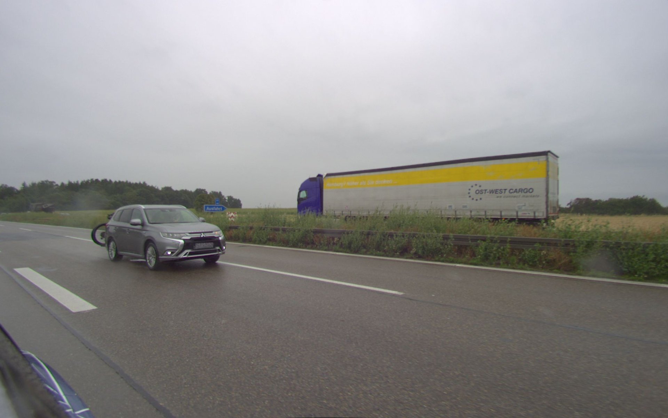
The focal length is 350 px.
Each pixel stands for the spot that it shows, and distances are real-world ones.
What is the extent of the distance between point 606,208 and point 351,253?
10.7 metres

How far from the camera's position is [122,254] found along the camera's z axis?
10.0 m

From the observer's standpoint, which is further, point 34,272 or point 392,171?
point 392,171

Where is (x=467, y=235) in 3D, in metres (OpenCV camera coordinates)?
(3.88, 0.77, 9.74)

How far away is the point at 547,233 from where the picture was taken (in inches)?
366

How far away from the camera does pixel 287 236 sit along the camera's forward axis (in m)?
14.4

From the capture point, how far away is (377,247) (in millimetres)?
11539

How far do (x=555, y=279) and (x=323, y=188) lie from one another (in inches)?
693

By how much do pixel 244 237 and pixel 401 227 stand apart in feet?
26.1

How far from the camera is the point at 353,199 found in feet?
73.8

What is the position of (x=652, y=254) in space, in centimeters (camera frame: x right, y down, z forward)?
(669, 93, 717)

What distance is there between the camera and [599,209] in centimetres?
1406

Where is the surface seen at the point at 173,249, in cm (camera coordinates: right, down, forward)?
(-471, 123, 1051)

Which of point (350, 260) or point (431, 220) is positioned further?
point (431, 220)

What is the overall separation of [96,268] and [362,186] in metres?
15.5

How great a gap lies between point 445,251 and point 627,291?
3977 millimetres

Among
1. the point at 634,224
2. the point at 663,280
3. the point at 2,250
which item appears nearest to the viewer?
the point at 663,280

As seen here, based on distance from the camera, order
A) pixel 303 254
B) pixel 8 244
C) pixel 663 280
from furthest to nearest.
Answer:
pixel 8 244 → pixel 303 254 → pixel 663 280

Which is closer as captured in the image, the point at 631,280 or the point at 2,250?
the point at 631,280

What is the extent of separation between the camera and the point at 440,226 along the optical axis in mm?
10670

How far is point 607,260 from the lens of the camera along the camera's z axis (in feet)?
26.6

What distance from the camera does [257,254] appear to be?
11818 millimetres

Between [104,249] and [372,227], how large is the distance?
8.60m
